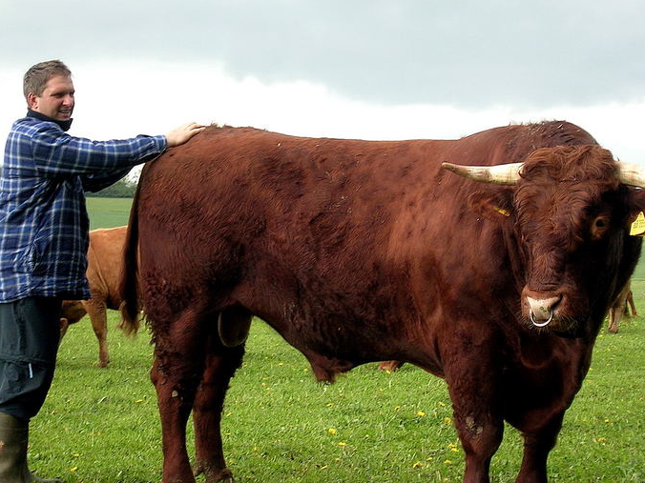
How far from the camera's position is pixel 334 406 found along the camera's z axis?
9.24 m

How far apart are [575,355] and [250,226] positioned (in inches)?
89.6

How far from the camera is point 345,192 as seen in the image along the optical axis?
575 centimetres

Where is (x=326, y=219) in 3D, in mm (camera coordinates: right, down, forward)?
(28, -144, 5726)

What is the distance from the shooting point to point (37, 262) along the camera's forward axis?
222 inches

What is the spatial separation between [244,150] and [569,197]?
2452mm

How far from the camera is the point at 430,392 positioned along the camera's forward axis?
994cm

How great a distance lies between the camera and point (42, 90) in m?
5.78

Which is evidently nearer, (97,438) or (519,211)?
(519,211)

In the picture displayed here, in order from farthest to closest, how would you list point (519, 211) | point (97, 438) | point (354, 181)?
point (97, 438)
point (354, 181)
point (519, 211)

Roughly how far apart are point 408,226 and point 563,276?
116 cm

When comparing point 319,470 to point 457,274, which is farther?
point 319,470

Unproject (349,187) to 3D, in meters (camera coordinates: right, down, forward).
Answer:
(0.18, -0.36, 5.76)

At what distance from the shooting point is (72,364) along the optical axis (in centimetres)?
1324

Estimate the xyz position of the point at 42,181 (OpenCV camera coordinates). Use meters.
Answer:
(-1.82, -0.39, 5.70)

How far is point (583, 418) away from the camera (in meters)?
8.64

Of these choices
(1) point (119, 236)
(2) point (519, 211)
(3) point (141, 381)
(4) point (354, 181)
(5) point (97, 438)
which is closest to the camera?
(2) point (519, 211)

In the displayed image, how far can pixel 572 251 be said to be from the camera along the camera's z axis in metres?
4.62

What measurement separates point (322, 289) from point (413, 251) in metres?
0.72

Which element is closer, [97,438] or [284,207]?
[284,207]

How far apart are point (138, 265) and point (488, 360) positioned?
2820mm

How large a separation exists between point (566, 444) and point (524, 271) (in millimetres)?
3198

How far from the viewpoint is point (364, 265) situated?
557cm
